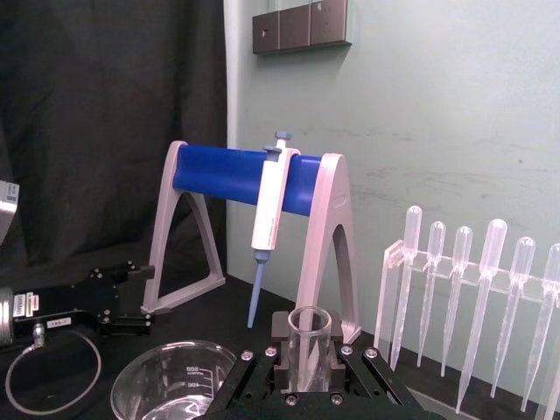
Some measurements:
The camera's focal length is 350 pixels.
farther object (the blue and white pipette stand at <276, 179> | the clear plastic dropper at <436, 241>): The blue and white pipette stand
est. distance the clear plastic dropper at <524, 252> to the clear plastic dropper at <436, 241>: 0.069 m
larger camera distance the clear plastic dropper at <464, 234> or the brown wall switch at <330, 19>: The brown wall switch
